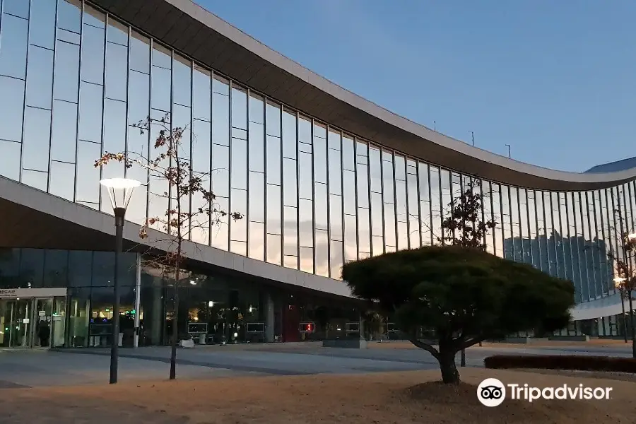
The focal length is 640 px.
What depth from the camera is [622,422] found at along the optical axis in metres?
12.2

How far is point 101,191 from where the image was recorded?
30.5 m

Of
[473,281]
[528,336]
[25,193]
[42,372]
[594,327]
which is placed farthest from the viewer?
[594,327]

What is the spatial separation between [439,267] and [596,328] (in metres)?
59.9

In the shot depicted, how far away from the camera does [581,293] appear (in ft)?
213

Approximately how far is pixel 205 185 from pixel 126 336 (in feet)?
30.7

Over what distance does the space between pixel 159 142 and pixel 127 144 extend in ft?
52.9

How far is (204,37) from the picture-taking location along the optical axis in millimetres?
33969

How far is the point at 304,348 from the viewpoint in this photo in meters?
37.3

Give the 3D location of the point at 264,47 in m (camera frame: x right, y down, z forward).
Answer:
(-3.02, -9.31, 36.00)

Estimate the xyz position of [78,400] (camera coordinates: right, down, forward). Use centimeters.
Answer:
(-443, 348, 1174)

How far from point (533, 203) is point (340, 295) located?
26.4 metres

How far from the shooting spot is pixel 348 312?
45938 millimetres

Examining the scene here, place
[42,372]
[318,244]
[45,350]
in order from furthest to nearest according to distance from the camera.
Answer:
[318,244]
[45,350]
[42,372]

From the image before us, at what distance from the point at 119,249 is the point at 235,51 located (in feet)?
71.2

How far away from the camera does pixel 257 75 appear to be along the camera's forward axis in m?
37.3

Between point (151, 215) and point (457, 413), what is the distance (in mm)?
23420

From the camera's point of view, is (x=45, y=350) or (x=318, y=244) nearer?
(x=45, y=350)

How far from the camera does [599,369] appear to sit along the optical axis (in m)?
22.0

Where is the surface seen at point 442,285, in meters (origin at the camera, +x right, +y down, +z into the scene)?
(2.37, 1.41, 12.16)

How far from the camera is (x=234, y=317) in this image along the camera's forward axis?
131ft

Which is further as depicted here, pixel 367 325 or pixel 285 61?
pixel 367 325

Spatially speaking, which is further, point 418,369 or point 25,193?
point 25,193
